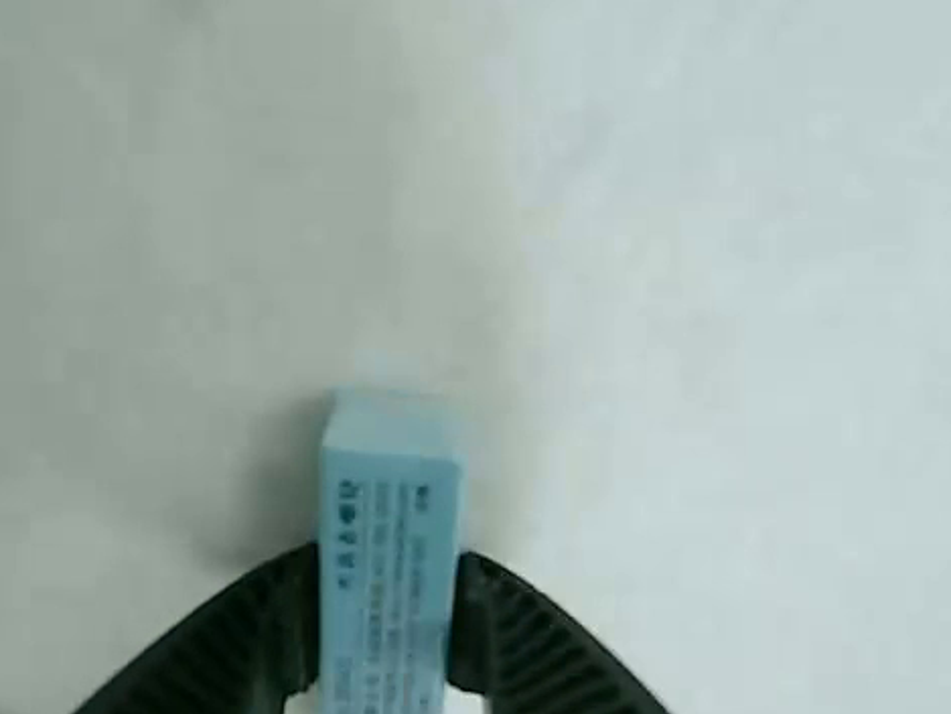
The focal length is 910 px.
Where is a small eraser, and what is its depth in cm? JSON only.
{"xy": [382, 497], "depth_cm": 12.0}
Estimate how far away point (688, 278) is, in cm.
13.9
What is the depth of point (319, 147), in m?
0.125
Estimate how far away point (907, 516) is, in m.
0.157
